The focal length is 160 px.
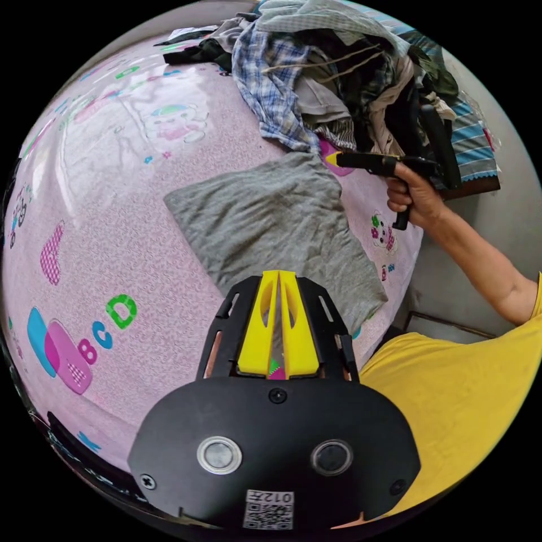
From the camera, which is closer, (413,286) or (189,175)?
(189,175)

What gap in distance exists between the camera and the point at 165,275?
0.687 ft

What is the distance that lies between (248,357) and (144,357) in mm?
239

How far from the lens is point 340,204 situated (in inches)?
11.71

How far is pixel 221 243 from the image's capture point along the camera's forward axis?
0.718 ft

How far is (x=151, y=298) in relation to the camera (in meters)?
0.199

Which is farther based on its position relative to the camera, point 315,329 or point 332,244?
point 332,244

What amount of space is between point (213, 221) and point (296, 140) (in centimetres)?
26.8

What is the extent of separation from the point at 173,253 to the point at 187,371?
18.9 centimetres

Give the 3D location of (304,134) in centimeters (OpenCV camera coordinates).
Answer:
(7.3, -32.0, 27.1)

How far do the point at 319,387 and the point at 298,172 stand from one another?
34.1cm

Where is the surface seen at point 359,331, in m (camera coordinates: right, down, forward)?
(0.224, 0.141, 0.357)

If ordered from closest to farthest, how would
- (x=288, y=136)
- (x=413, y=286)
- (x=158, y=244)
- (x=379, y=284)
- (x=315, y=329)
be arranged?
(x=315, y=329) < (x=158, y=244) < (x=288, y=136) < (x=379, y=284) < (x=413, y=286)

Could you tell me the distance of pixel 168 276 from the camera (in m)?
0.211

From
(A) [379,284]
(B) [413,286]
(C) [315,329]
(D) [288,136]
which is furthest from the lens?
(B) [413,286]

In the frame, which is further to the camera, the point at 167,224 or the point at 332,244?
the point at 332,244

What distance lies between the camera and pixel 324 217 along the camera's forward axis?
11.50 inches

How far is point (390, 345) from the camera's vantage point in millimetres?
380

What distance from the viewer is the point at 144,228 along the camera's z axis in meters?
0.194

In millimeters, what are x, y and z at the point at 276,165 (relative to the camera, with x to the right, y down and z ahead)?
(8, -215, 267)

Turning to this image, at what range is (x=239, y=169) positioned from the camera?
251 mm

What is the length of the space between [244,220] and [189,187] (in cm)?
10.3

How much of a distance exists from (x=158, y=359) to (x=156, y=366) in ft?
0.044
